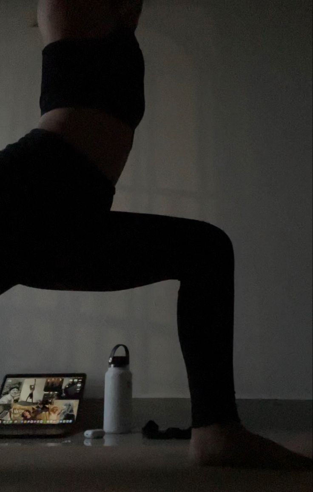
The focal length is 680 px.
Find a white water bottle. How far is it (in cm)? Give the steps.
Pixel: (118, 395)
Endpoints: (117, 433), (120, 344)
Size in pixels = √((120 - 117)² + (433 - 344)²) = 89 px
Physical size ≈ 28.8 cm
Distance from the camera = focal length · physical size / size in pixels = 680 · 28.8 / 89 = 220.0 cm
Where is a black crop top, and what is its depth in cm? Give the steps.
Pixel: (96, 75)
Endpoints: (43, 70), (143, 80)
Size in pixels = √((143 - 43)² + (80 - 70)²) = 100 px
Physical size ≈ 22.0 cm
Distance from the camera = focal length · physical size / size in pixels = 680 · 22.0 / 100 = 149.6 cm
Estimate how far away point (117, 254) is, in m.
1.420
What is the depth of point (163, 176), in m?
2.497
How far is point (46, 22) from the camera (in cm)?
151.0
